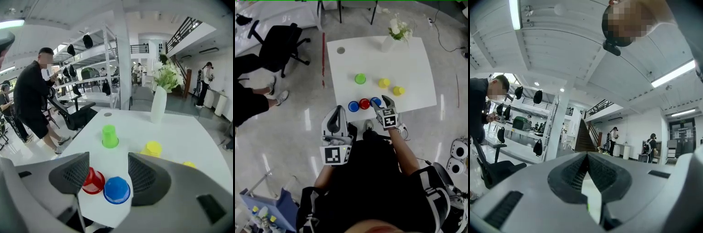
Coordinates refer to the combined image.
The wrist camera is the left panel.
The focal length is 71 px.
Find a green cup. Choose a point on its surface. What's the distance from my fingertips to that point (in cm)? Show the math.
Where the fingertips would meet: at (104, 153), depth ~ 10.7 cm
Green cup: at (109, 135), depth ~ 25.8 cm
Forward = object depth - fingertip depth = 25.8 - 10.7 = 15.1 cm
Right of the fingertips ~ 0.7 cm
Down from the fingertips ~ 0.7 cm
Distance = sqrt(forward**2 + right**2 + down**2) = sqrt(15.1**2 + 0.7**2 + 0.7**2) = 15.1 cm
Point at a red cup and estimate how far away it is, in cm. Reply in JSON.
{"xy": [93, 180], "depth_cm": 13.0}
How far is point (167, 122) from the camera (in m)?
0.38
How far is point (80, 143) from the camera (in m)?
0.31
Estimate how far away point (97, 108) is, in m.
2.22
